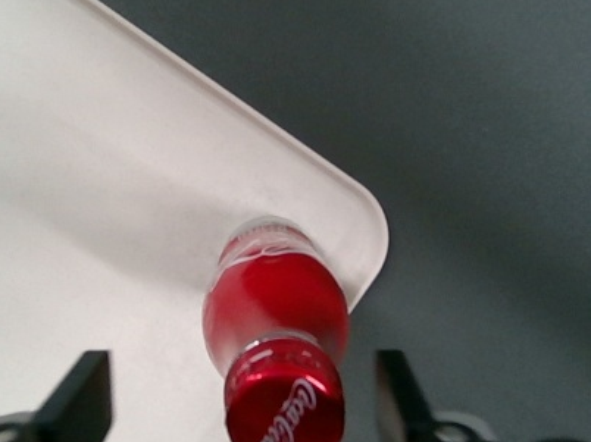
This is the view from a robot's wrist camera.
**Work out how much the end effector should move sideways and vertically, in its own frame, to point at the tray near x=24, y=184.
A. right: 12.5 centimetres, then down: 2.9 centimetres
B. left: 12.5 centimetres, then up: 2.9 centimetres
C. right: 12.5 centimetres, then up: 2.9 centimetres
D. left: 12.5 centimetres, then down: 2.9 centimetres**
B. left: 12.5 centimetres, then up: 2.9 centimetres

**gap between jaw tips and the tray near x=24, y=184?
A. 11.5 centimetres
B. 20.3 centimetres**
B. 20.3 centimetres

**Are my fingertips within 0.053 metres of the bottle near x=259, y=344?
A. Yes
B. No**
A. Yes

